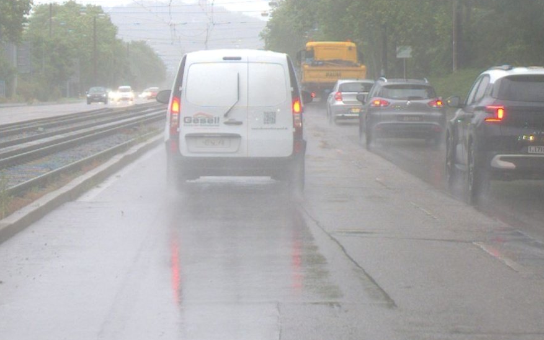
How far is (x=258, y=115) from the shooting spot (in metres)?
25.4

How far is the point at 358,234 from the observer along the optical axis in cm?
2019

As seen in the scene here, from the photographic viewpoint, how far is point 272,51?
83.7 feet

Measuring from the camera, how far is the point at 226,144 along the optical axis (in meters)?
25.4

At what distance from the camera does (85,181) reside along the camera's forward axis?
28308mm

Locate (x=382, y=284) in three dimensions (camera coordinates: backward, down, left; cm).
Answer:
(-1555, 83, -80)

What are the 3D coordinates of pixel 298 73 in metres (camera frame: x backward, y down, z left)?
(-25.51, -1.15, -0.32)

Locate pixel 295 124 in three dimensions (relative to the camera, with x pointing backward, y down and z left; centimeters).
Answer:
(-2546, -54, -28)

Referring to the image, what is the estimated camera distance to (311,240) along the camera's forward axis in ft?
83.5

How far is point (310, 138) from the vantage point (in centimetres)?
2548

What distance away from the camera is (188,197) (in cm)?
2528

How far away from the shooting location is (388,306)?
13900 millimetres
